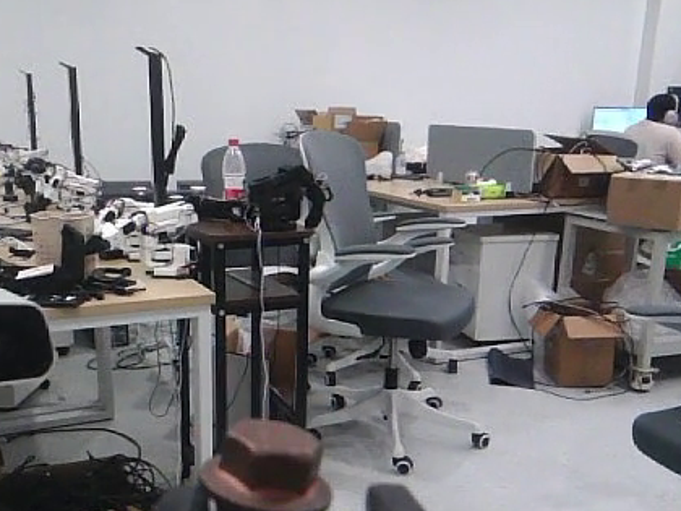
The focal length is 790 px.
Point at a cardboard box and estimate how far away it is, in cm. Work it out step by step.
Location: (573, 176)
Edge pixels: (581, 154), (581, 197)
Apparent span = 197 - 154 = 43 px
Physical span: about 18.9 cm
Distance from the camera = focal length * physical span / apparent span = 790 * 18.9 / 43 = 347.2 cm
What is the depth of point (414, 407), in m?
2.833
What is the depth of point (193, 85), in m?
4.198
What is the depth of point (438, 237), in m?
3.058
